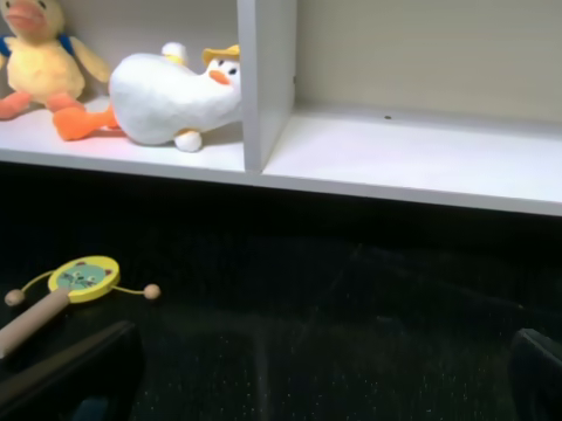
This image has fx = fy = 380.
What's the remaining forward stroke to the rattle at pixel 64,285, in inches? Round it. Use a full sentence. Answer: The forward offset of the rattle at pixel 64,285 from the gripper's fingertips along the gripper's axis is 6 inches.
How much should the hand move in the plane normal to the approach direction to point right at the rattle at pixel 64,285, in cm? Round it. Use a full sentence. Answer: The in-plane displacement from the gripper axis to the rattle at pixel 64,285 amounts to 21 centimeters left and 12 centimeters down.
